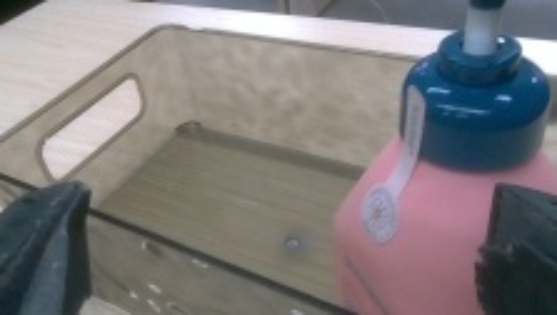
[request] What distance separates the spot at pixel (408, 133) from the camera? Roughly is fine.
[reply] 154 mm
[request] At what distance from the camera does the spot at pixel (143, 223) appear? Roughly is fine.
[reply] 312 mm
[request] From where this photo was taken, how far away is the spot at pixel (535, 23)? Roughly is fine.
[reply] 1784 mm
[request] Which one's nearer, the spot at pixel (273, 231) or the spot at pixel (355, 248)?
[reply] the spot at pixel (355, 248)
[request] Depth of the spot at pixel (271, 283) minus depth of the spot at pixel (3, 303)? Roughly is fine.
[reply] 109 mm
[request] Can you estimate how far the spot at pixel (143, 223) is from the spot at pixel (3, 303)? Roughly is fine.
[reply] 253 mm
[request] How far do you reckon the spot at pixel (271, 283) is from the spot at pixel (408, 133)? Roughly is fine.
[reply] 63 mm
